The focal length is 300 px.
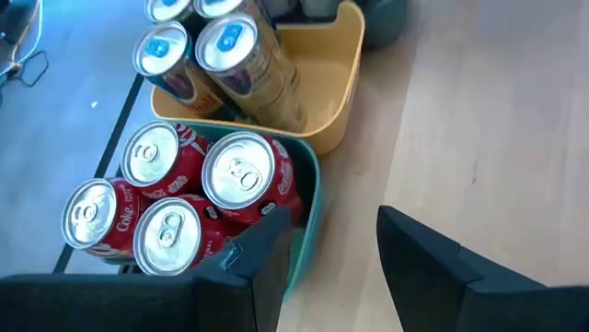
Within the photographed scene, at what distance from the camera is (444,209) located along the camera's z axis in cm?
26.8

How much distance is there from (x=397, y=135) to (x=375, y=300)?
0.158 m

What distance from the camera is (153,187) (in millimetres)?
217

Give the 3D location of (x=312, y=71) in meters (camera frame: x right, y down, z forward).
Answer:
(0.018, -0.115, 0.352)

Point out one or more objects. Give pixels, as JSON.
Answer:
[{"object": "teal tray", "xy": [308, 231]}, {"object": "yellow tray", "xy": [345, 88]}]

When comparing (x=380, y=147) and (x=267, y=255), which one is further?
(x=380, y=147)

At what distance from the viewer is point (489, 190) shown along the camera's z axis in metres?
0.261

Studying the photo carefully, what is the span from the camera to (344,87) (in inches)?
13.11

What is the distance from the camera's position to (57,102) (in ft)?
1.615

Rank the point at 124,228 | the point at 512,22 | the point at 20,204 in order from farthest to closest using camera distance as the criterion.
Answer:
the point at 20,204, the point at 512,22, the point at 124,228

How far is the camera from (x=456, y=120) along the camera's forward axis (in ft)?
0.940

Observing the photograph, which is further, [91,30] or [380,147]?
[91,30]

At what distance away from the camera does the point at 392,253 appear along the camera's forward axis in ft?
0.284

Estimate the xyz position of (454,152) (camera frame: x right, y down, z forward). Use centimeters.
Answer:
(14.8, -1.5, 27.9)

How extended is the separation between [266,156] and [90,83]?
43.8 cm

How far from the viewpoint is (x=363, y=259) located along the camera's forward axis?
0.277 metres

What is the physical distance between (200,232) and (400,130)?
21.5 centimetres

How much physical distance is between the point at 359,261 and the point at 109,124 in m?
0.403
